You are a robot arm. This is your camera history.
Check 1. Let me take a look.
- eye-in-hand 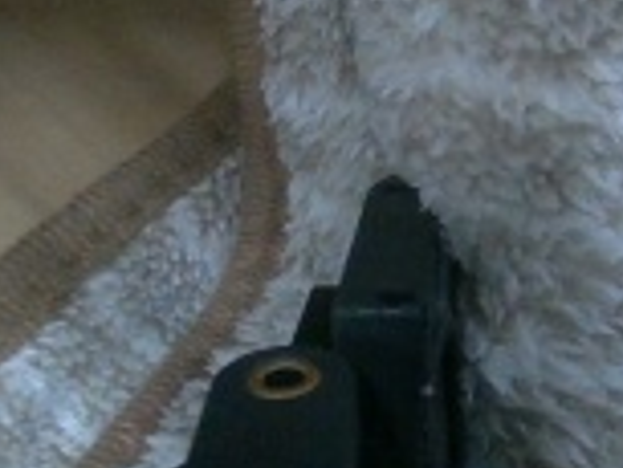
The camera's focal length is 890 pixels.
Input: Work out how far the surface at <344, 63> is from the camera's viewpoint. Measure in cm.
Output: The depth at the surface at <344, 63> is 11.2 cm.
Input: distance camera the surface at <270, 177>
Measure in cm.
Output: The depth of the surface at <270, 177> is 12.1 cm.
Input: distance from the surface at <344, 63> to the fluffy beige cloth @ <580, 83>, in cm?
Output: distance from the surface at <344, 63> to the fluffy beige cloth @ <580, 83> is roughly 3.3 cm
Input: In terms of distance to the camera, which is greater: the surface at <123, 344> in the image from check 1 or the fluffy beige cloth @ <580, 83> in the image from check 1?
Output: From the camera's viewpoint, the farther of the surface at <123, 344> in the image from check 1 and the fluffy beige cloth @ <580, 83> in the image from check 1 is the surface at <123, 344> in the image from check 1.
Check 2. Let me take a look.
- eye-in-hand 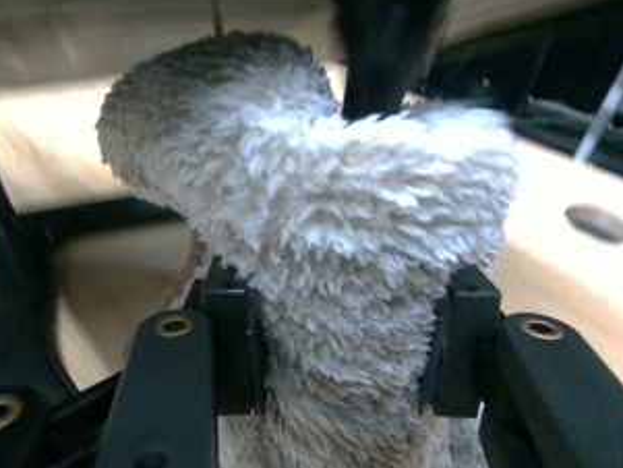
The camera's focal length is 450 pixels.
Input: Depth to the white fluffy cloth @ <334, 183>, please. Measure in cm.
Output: The camera sees the white fluffy cloth @ <334, 183> at a depth of 7.7 cm.
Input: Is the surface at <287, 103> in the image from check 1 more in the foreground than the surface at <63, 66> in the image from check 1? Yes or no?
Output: Yes.
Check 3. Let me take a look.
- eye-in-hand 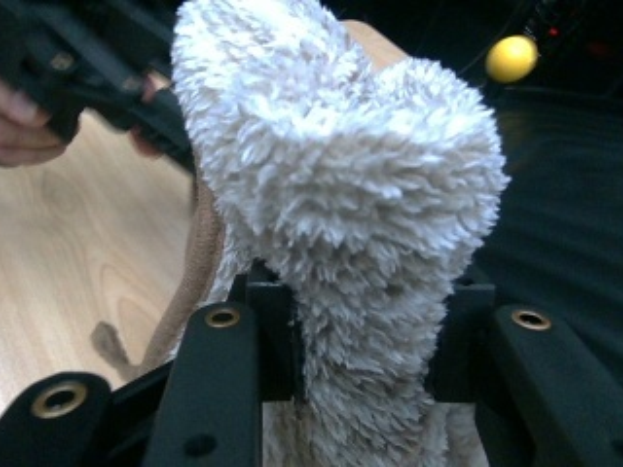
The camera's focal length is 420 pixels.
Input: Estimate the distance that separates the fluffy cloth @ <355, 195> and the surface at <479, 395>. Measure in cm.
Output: The distance from the fluffy cloth @ <355, 195> to the surface at <479, 395> is 4.3 cm.
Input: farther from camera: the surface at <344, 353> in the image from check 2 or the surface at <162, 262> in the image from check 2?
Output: From the camera's viewpoint, the farther of the surface at <344, 353> in the image from check 2 and the surface at <162, 262> in the image from check 2 is the surface at <162, 262> in the image from check 2.
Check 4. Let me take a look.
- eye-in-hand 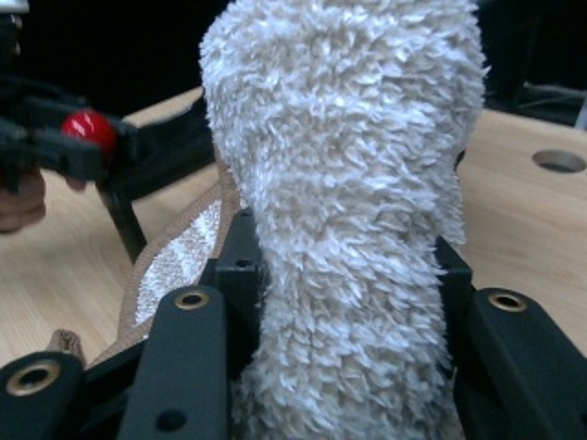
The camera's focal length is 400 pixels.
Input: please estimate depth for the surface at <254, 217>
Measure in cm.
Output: Relative to the camera, the surface at <254, 217> sits at a depth of 8.8 cm.
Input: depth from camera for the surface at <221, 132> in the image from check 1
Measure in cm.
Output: Looking through the camera, the surface at <221, 132> in the image from check 1 is about 15.6 cm away.
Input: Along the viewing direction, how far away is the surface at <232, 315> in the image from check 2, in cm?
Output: Measured from the camera, the surface at <232, 315> in the image from check 2 is 7.7 cm away.
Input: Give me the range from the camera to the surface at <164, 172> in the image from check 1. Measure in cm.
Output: The distance between the camera and the surface at <164, 172> in the image from check 1 comes out to 15.0 cm.
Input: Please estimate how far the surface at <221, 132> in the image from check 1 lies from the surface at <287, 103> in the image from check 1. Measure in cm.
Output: The 3D distance between the surface at <221, 132> in the image from check 1 and the surface at <287, 103> in the image from check 1 comes to 4.0 cm.
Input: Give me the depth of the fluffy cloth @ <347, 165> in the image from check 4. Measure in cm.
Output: Measured from the camera, the fluffy cloth @ <347, 165> in the image from check 4 is 7.2 cm away.
